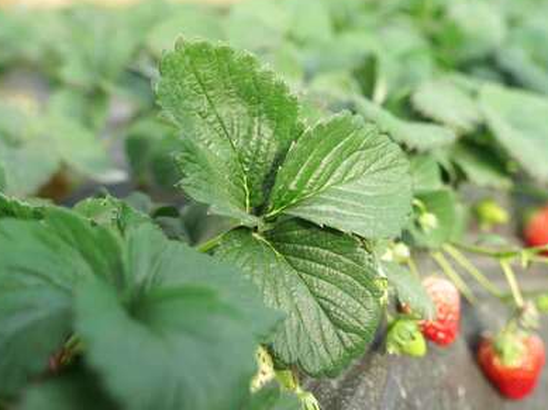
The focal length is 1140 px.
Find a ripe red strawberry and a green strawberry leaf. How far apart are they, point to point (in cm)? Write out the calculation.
Ripe red strawberry: pixel (512, 362), depth ≈ 55.5 cm
Green strawberry leaf: pixel (227, 124), depth ≈ 44.6 cm
Offset in the image plane ≈ 17.5 cm
Depth offset = 55.5 - 44.6 = 10.9 cm
Distance = √(offset in the image plane² + depth offset²) = √(17.5² + 10.9²) = 20.6 cm
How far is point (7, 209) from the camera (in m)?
0.408
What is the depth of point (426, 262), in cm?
56.5
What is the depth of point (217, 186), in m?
0.436
